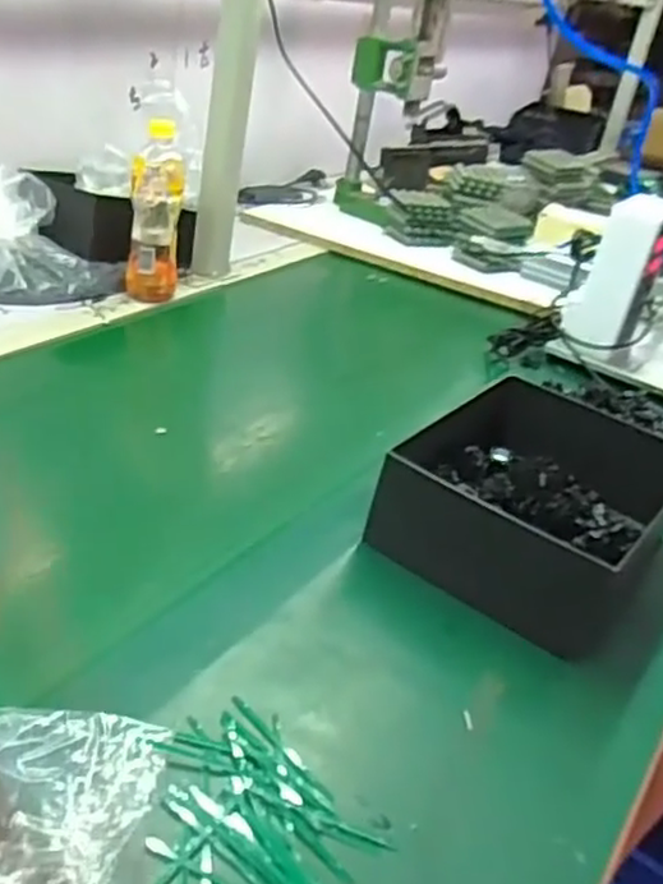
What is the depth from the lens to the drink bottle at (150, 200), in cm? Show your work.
Edge pixels: (161, 119), (150, 303)
True size across the line of sight ≈ 23.0 cm
Apparent size = √((161 - 150)² + (303 - 119)²) = 184 px
Focal length ≈ 840 px
Distance from the camera = focal length · true size / apparent size = 840 · 23.0 / 184 = 105.0 cm
